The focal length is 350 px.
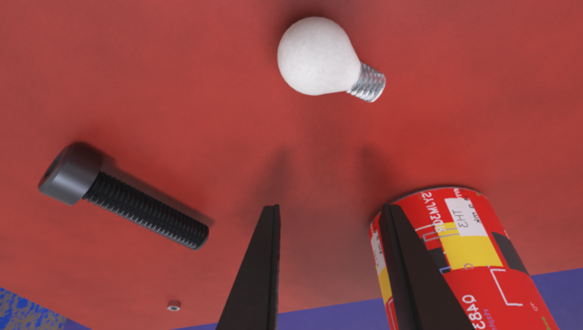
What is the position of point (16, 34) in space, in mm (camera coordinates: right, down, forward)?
(-96, -46, 121)

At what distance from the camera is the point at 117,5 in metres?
0.116

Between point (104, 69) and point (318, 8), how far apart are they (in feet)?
0.276

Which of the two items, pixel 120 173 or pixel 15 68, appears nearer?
pixel 15 68

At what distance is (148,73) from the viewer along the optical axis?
0.135 m

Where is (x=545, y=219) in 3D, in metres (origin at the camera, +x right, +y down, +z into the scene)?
(0.165, 0.036, 0.225)

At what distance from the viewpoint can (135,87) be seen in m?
0.139

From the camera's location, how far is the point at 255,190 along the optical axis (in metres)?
0.189

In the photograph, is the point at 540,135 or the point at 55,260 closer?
the point at 540,135

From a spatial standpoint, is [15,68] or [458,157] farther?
[458,157]

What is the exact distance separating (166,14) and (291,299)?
251 mm

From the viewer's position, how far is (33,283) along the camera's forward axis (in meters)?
0.257

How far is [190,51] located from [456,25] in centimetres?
9.9

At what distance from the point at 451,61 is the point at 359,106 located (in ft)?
0.130

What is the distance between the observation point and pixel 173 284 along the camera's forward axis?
270 millimetres

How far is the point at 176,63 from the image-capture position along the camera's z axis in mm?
132

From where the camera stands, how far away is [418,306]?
85 mm
